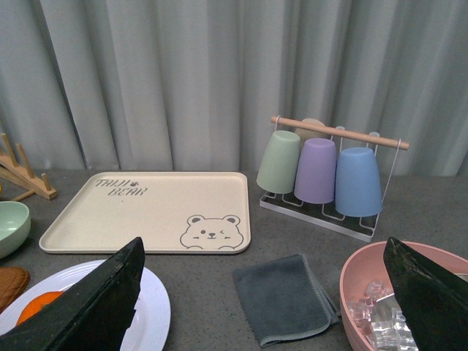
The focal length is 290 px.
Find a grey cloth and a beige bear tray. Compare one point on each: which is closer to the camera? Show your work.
Grey cloth: pixel (287, 303), depth ≈ 41.2 cm
Beige bear tray: pixel (183, 212), depth ≈ 61.5 cm
Compare the depths: 41.2 < 61.5
Closer: grey cloth
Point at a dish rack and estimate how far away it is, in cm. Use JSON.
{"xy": [322, 215], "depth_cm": 59.1}
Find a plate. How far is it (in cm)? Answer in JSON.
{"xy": [147, 333], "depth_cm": 35.8}
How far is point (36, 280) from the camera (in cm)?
46.3
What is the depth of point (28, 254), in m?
0.513
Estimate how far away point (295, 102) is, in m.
0.722
